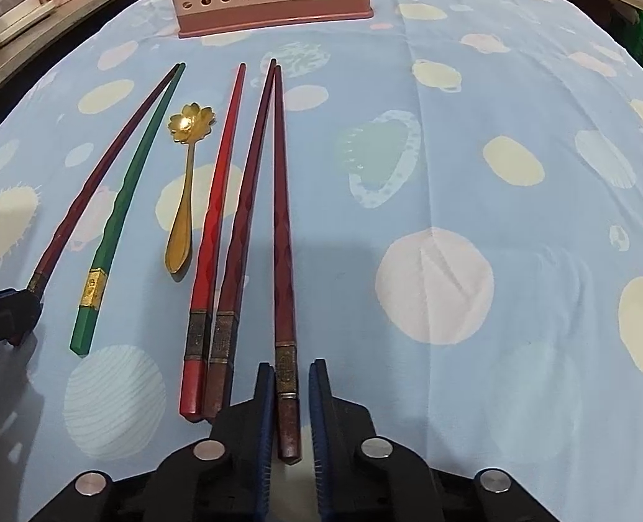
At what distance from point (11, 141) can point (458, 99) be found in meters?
0.366

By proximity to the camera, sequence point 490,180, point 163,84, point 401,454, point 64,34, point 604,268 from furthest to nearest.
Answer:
point 64,34, point 163,84, point 490,180, point 604,268, point 401,454

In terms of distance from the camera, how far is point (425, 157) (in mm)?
180

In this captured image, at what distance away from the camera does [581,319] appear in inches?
4.98

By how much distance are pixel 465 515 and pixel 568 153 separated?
0.196 meters

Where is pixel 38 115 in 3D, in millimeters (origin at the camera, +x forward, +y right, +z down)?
(271, -262, -143)

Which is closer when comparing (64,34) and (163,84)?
(163,84)

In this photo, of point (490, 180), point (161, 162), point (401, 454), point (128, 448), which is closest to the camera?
point (401, 454)

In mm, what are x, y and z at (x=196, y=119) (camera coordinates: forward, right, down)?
(203, -71, -82)

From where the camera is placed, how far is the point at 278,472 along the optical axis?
10.7cm

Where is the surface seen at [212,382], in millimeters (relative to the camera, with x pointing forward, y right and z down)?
(122, -36, 41)

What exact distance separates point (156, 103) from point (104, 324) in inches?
6.79

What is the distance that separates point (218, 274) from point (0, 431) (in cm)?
12.7

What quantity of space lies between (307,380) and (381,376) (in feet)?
0.081

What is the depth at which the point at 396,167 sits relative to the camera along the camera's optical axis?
0.584ft

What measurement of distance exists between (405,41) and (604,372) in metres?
0.259

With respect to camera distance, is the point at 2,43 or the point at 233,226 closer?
the point at 233,226

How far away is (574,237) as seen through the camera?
0.485 ft

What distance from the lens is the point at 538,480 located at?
0.096 metres

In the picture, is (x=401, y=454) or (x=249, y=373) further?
(x=249, y=373)

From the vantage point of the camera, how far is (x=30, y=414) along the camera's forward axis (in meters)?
0.119

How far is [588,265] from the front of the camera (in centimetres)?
13.9

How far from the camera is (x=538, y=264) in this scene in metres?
0.142
